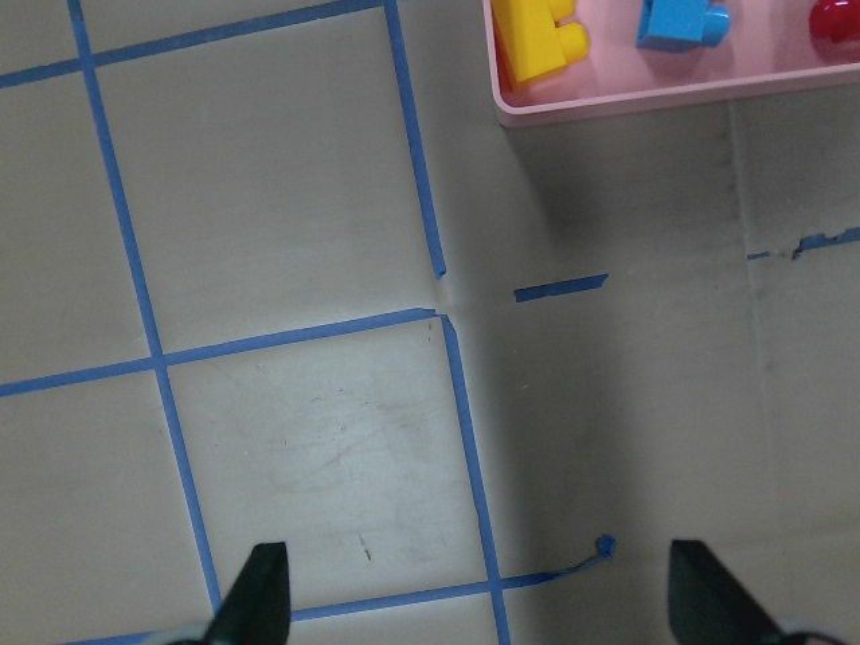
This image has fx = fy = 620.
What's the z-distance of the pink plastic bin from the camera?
45.8 centimetres, roughly.
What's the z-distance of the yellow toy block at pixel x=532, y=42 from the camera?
43.3 centimetres from the camera.
